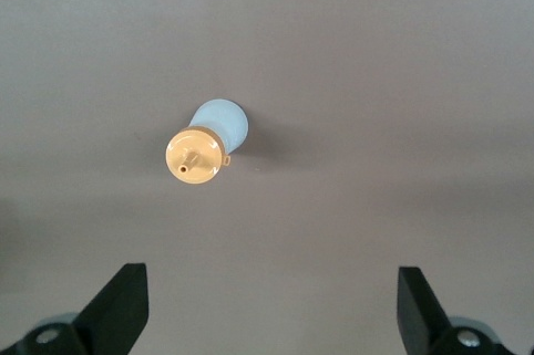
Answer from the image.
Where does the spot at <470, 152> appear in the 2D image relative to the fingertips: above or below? above
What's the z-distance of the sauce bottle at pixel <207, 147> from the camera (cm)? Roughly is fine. 40
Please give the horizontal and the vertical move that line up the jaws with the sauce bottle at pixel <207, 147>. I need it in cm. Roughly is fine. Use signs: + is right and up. (-8, 1)
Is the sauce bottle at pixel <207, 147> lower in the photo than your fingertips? no
